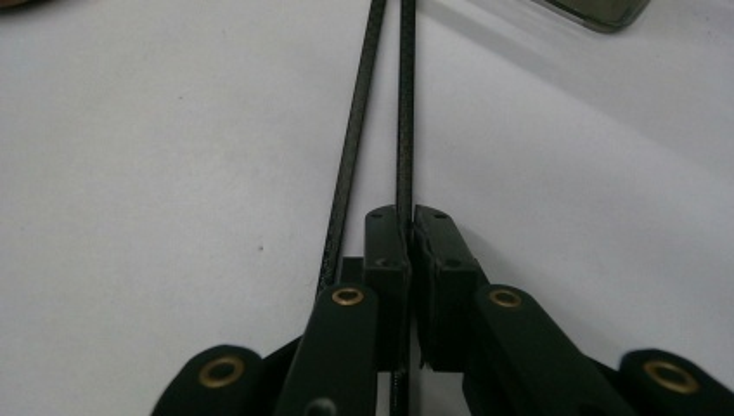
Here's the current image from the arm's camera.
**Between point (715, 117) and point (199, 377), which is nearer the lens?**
point (199, 377)

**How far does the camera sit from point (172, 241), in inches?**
4.5

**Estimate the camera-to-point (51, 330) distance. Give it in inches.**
4.2

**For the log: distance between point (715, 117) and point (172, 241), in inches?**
7.0

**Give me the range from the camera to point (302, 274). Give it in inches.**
4.3

